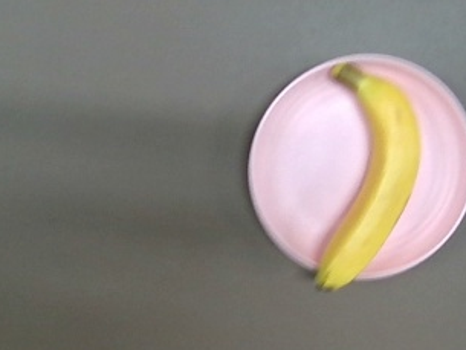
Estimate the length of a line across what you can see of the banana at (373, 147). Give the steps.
Physical size ≈ 16.3 cm
Endpoints: (363, 271), (379, 77)
Size in pixels = √((379 − 363)² + (271 − 77)²) = 195 px
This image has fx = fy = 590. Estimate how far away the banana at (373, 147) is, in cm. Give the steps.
Depth = focal length × physical size ÷ size in pixels = 590 × 16.3 ÷ 195 = 49.3 cm
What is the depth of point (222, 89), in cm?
53.5
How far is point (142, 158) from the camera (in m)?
0.55
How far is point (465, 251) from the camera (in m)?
0.55
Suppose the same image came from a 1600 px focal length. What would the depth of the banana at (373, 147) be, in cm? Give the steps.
Depth = focal length × physical size ÷ size in pixels = 1600 × 16.3 ÷ 195 = 133.7 cm
